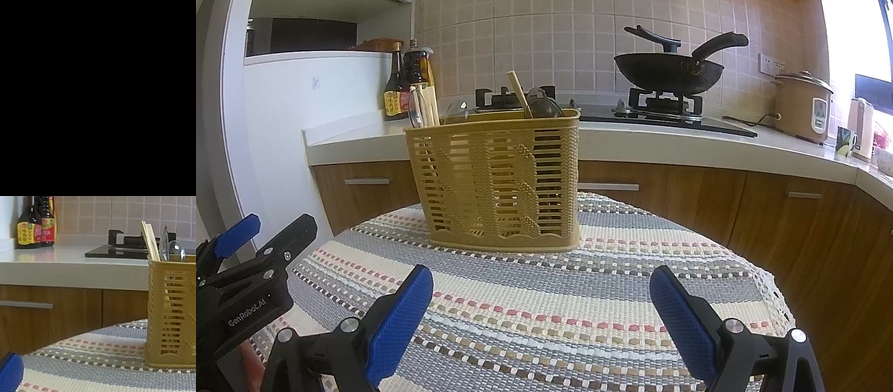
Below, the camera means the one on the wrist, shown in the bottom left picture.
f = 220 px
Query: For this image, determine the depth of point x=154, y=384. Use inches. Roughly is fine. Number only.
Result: 10
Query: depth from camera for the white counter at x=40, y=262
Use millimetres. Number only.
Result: 441
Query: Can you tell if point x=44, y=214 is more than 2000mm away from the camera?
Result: No.
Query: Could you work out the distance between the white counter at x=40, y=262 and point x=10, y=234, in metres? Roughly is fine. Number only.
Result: 0.44
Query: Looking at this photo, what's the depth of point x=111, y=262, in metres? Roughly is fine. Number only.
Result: 0.44
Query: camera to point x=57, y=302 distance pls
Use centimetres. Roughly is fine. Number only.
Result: 47
